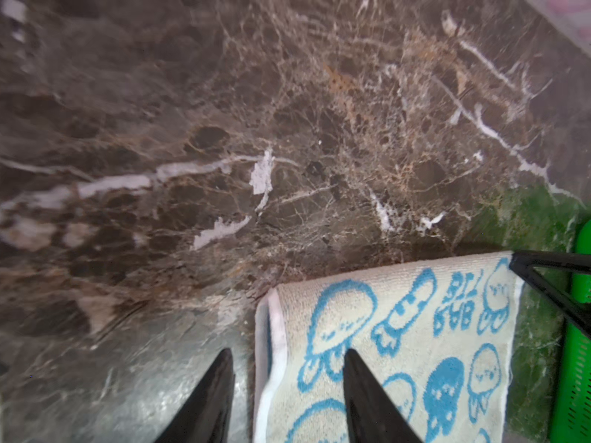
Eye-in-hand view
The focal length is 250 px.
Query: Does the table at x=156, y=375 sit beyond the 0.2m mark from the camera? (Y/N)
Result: N
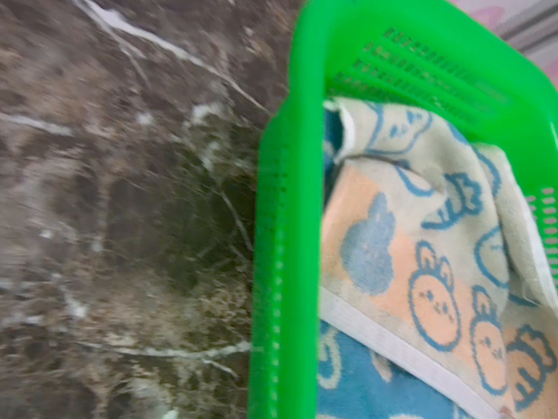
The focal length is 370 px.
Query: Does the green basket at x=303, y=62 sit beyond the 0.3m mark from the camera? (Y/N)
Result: N
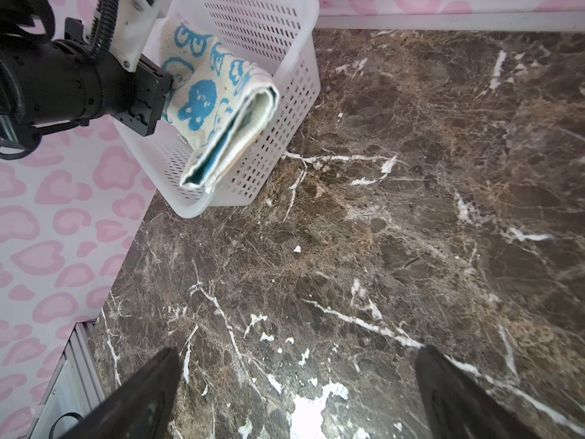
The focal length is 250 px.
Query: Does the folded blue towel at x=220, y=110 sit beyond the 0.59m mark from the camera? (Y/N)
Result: N
